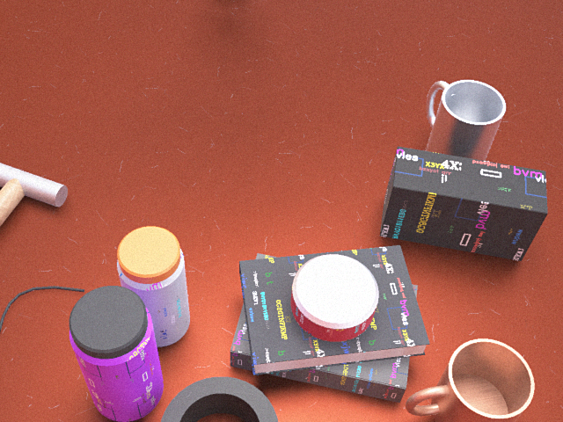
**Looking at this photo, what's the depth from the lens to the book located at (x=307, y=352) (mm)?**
706 millimetres

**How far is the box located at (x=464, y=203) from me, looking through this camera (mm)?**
794 millimetres

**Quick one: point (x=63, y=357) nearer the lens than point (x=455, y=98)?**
yes

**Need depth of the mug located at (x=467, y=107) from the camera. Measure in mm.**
911 millimetres

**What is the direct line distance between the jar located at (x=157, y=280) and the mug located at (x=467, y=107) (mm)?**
466 millimetres

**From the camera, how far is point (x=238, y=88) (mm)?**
1011 millimetres

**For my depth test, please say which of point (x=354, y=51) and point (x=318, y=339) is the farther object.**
point (x=354, y=51)

